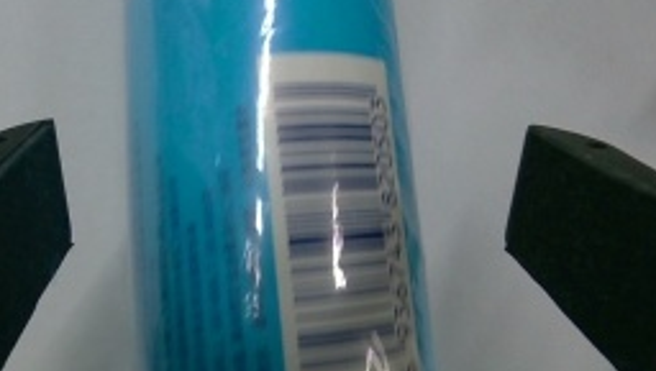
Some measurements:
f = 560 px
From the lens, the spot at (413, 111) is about 158 millimeters away.
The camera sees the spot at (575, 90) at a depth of 169 millimeters.
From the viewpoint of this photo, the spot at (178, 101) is 93 millimeters away.
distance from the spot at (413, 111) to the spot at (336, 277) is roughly 80 millimeters
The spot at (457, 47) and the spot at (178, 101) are 97 millimeters apart.
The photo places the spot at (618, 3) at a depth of 176 millimeters.
